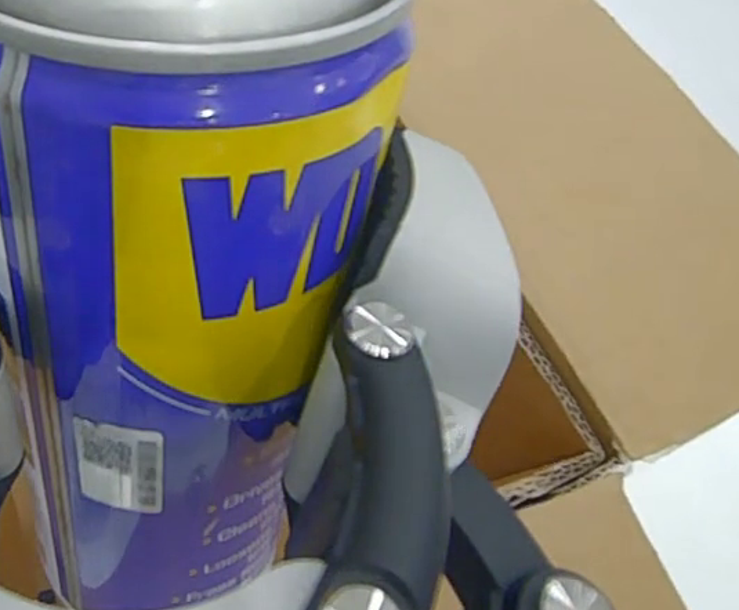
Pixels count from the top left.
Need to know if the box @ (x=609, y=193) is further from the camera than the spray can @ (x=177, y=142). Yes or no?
yes
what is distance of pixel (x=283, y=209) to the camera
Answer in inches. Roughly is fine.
about 3 inches
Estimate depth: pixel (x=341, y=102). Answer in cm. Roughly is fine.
about 7 centimeters
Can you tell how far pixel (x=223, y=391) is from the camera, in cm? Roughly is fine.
about 9 centimeters
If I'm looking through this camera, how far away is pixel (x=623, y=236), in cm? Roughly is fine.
about 31 centimeters
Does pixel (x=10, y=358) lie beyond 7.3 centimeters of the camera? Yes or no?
yes
